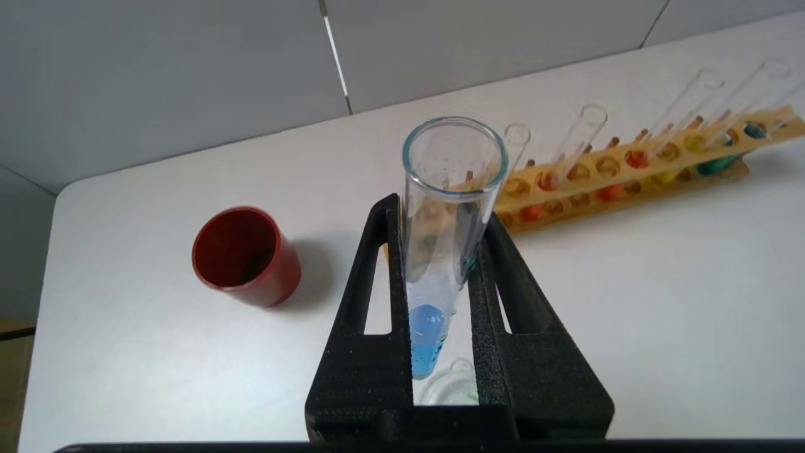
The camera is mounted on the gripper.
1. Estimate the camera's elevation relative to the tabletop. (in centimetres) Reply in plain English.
The camera is at 42.3 cm.
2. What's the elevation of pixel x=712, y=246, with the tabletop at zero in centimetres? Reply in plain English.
It's 0.0 cm up.
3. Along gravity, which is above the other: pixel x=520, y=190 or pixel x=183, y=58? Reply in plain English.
It's pixel x=183, y=58.
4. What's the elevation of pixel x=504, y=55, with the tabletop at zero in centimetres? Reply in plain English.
Its height is 4.7 cm.
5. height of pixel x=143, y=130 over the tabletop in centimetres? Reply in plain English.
Its height is 6.1 cm.
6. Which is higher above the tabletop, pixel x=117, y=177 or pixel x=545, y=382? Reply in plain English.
Pixel x=545, y=382 is higher.
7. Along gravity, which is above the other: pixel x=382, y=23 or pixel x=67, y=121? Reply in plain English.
It's pixel x=382, y=23.
